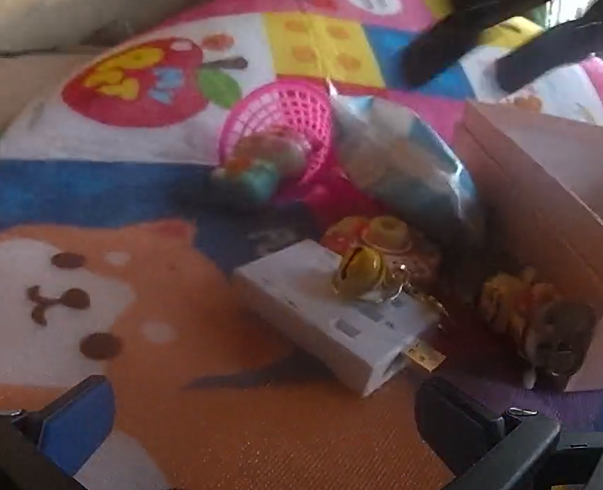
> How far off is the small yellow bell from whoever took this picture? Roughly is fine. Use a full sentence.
The image puts the small yellow bell at a depth of 21 cm.
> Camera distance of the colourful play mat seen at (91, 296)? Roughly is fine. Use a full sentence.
The camera sees the colourful play mat seen at (91, 296) at a depth of 22 cm.
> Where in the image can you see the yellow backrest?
This image doesn't seem to have a yellow backrest in it.
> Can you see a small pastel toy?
yes
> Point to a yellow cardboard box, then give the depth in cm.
I can't tell, because I don't see any yellow cardboard box.
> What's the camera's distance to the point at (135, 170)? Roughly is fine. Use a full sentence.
Seen from the camera, the point at (135, 170) lies at a depth of 32 cm.
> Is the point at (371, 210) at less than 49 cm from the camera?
yes
